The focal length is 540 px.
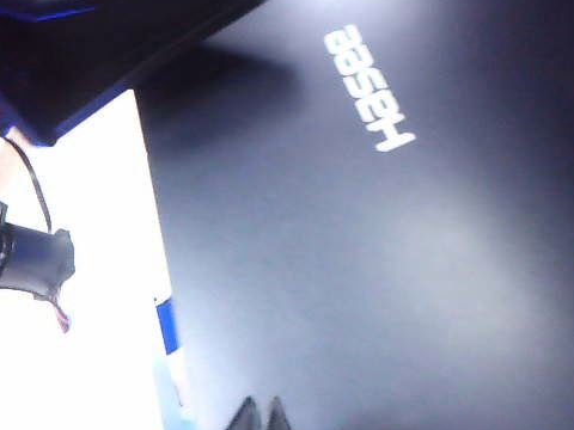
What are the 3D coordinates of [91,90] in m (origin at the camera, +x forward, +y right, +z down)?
(0.159, -0.056, -0.036)

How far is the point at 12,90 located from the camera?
5.93 inches

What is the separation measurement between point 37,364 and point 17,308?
80mm

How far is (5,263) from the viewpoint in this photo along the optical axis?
48.3 centimetres

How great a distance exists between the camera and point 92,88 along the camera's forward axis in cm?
15.9

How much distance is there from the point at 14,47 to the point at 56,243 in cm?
40.7

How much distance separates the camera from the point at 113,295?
477mm

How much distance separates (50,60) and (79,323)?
387 millimetres

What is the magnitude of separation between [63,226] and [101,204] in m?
0.058

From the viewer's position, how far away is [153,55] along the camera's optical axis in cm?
15.7

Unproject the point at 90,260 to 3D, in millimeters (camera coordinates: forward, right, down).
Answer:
(511, -180, 42)

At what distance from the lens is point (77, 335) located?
49.2cm

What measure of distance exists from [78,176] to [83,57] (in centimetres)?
43.9

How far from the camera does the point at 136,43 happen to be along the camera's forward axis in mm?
155

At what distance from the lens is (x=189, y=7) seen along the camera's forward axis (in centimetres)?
15.3

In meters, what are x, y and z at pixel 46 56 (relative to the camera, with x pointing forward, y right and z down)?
(0.152, -0.066, -0.044)

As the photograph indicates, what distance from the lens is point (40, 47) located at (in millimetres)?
149
